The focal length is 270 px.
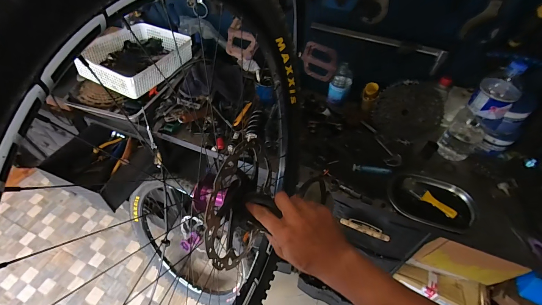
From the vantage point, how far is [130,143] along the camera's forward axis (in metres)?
1.036

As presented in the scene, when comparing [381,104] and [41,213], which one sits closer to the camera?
[381,104]

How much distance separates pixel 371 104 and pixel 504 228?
0.490 metres

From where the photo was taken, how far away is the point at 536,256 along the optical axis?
64.8 cm

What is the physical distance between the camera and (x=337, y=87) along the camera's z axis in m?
0.920

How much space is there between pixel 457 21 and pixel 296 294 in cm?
125.0

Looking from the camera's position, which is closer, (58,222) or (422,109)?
(422,109)

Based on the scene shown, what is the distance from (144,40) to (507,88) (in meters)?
1.172

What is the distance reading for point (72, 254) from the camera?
4.857ft

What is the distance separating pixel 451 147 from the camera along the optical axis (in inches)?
32.92

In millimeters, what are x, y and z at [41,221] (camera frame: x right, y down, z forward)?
(-1360, 410, 1590)

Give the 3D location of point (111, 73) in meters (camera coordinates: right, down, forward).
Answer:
(-0.471, -0.233, 0.792)

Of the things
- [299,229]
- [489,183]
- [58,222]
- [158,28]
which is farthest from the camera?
[58,222]

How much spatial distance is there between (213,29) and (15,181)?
1.796 metres

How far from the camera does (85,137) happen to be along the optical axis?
3.617 ft

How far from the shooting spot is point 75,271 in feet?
4.618

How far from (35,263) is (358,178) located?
1.712 meters

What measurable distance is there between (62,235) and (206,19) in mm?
1494

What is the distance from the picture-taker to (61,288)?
139.5 centimetres

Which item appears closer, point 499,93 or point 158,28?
point 499,93

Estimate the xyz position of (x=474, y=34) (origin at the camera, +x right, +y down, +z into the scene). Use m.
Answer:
(0.529, -0.307, 0.698)

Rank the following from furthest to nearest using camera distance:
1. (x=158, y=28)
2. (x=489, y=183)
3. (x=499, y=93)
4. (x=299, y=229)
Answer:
(x=158, y=28) → (x=489, y=183) → (x=499, y=93) → (x=299, y=229)

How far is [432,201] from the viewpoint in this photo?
72.9cm
